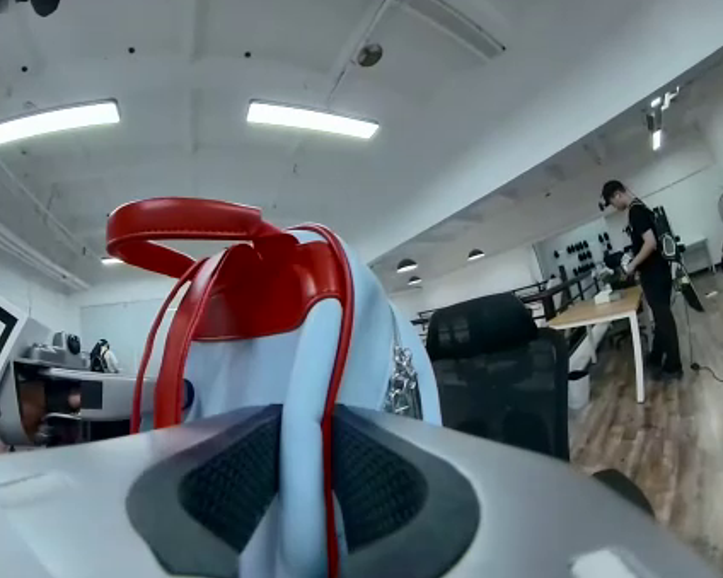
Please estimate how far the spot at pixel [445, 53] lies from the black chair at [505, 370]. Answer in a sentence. A straight line from the spot at pixel [445, 53] to the black chair at [505, 370] would be 10.0 feet long.
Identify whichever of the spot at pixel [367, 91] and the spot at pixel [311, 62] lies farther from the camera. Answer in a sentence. In terms of distance to the camera, between the spot at pixel [367, 91] and the spot at pixel [311, 62] the larger belongs to the spot at pixel [367, 91].
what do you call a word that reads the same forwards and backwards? it's called a palindrome.
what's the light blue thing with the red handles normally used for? it's a bag, normally used for carrying personal belongings around.
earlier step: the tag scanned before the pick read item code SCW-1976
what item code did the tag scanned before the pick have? SCW-1976
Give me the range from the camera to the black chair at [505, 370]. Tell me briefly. The depth of the black chair at [505, 370] is 2.6 feet.
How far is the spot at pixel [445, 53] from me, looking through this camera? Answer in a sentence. Looking through the camera, the spot at pixel [445, 53] is about 7.0 feet away.
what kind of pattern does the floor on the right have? wood-grain planks
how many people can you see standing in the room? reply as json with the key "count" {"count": 1}
